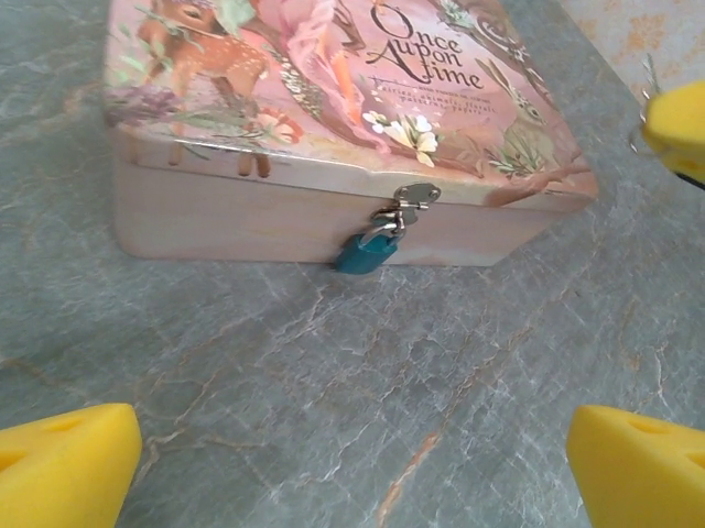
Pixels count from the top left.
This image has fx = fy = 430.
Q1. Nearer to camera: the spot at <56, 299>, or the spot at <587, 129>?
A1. the spot at <56, 299>

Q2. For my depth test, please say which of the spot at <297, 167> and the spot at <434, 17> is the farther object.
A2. the spot at <434, 17>

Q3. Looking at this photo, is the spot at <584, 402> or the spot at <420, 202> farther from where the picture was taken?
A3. the spot at <584, 402>

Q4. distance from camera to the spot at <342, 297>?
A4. 24.0 cm

